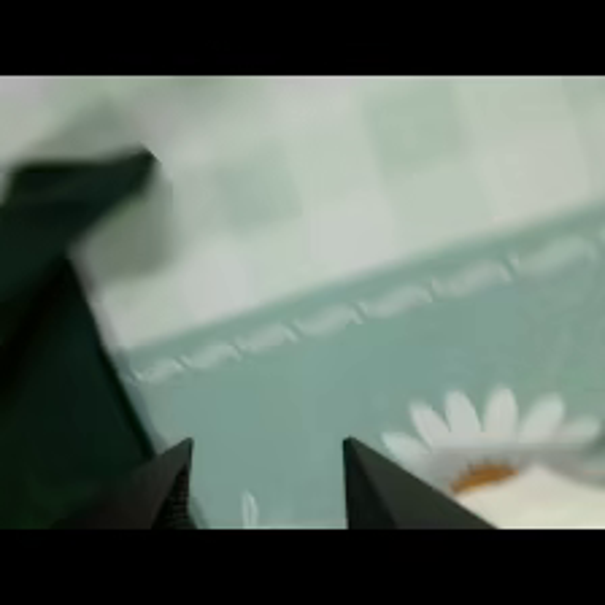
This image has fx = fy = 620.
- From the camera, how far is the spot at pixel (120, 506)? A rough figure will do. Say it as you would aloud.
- fourteen centimetres
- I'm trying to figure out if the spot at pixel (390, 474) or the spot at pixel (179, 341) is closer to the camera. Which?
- the spot at pixel (390, 474)
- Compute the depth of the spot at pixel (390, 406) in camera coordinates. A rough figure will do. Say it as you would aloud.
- thirty-three centimetres
